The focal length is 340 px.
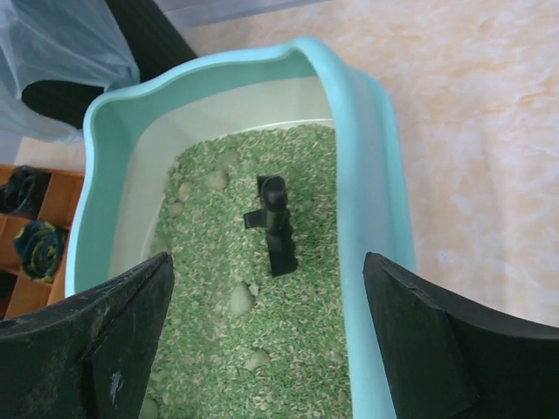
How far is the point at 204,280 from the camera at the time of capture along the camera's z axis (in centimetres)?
42.7

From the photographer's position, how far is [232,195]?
16.60 inches

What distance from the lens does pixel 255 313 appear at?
1.284 ft

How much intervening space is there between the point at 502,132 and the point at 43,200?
2.091 ft

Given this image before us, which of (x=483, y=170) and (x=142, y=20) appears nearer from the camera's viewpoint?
(x=483, y=170)

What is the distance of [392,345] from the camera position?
0.114 m

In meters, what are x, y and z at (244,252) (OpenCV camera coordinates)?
(-0.042, 0.048, 0.410)

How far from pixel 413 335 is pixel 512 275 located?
0.922 ft

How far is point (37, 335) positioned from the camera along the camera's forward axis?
0.211ft

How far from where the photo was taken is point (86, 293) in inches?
3.80

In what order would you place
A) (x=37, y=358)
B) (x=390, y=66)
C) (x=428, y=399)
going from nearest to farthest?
(x=37, y=358)
(x=428, y=399)
(x=390, y=66)

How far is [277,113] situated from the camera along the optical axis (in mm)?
423

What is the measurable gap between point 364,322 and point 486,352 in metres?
0.161

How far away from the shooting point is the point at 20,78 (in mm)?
282

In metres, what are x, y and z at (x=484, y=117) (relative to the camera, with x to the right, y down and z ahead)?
(0.217, -0.101, 0.358)

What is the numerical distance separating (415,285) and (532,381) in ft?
0.153

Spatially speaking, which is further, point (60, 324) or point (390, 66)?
point (390, 66)

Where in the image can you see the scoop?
[278, 229]
